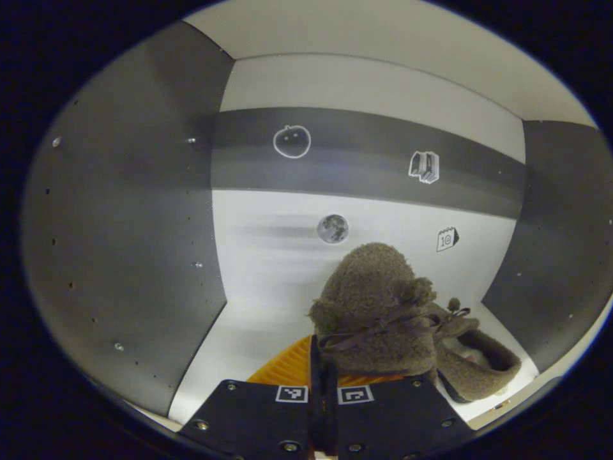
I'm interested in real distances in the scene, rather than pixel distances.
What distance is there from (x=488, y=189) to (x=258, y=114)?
32.7 centimetres

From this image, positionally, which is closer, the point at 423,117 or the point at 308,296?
the point at 423,117

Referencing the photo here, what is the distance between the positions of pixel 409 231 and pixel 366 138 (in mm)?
139

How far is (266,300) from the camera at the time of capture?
0.29 m

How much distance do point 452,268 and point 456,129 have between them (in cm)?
23.4

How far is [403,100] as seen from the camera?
17.4 centimetres

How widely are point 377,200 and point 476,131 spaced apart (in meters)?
0.20

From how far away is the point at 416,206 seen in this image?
0.22 m

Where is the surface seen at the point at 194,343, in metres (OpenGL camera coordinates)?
(-0.150, -0.166, -0.198)

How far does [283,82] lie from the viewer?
0.571 ft

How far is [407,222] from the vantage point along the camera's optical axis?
232 mm

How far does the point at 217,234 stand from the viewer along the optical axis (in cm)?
25.4

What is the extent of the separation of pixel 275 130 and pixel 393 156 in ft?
0.45

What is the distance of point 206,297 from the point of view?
0.796 ft

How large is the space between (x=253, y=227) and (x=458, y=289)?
35.1 cm

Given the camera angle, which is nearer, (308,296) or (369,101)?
(369,101)

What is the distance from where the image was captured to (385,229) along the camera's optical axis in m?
0.24

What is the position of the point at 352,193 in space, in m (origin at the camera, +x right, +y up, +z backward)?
(0.052, 0.047, -0.222)

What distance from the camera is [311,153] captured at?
8.16 inches

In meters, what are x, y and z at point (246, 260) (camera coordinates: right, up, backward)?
(-0.082, -0.046, -0.264)
